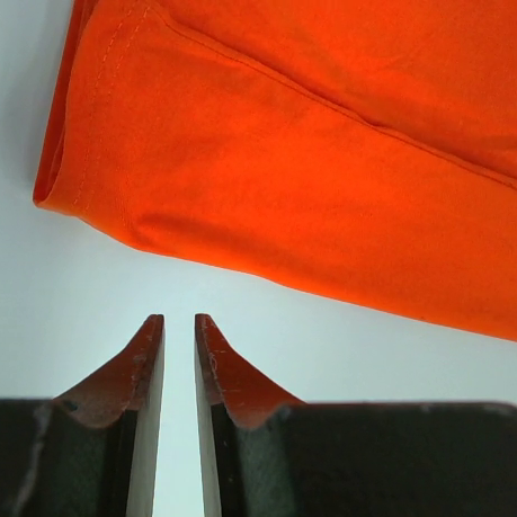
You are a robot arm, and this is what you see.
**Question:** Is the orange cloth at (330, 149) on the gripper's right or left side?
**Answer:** Right.

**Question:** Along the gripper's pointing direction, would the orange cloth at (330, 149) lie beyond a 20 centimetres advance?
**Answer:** Nope.

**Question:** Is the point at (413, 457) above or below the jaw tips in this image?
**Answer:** Below.

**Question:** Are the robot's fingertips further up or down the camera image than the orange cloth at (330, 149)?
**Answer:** Down.

